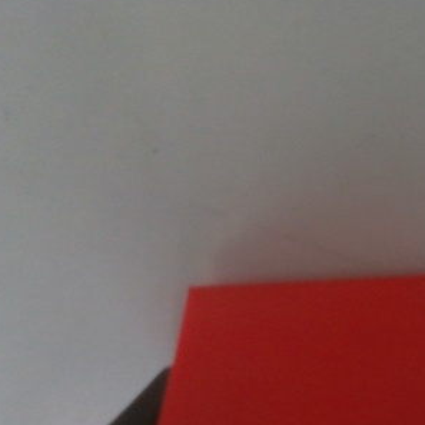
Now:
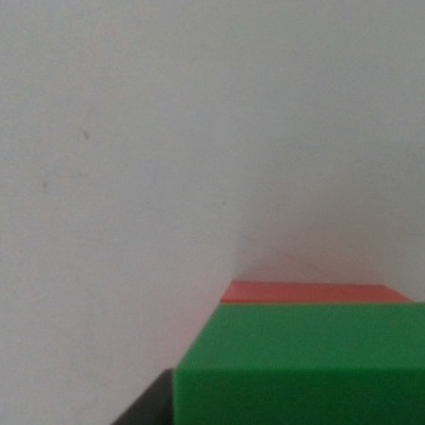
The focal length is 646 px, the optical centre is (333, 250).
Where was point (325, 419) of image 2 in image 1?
out of view
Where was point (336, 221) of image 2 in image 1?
[381, 167]
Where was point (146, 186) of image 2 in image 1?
[2, 124]
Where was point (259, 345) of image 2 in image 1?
out of view
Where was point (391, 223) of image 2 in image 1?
out of view
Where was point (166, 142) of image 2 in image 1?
[22, 29]
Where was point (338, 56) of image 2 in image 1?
out of view
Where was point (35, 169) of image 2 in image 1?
out of view
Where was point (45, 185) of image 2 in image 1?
out of view
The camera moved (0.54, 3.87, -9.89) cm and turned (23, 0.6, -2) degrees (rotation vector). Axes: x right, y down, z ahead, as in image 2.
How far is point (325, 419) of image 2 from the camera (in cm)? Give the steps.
Match in image 1: out of view, so can't triangulate
Estimated depth ≈ 10.4 cm
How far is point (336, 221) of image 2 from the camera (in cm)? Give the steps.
Match in image 1: (381, 167)
Lens distortion: small
Corrected for the turn = (381, 167) rotated by (-23, -0.6, 2) degrees = (374, 433)
Parallax in y = 433 - 221 = 212 px
Pixels from centre = 433 - 250 = 183 px
Depth = (focal length · move down - pixels from centre · move ahead) / parallax = (646 · 3.87 - 183 · (-9.89)) / 212 = (2500.02 - (-1809.87)) / 212 = 4309.89 / 212 = 20.3 cm
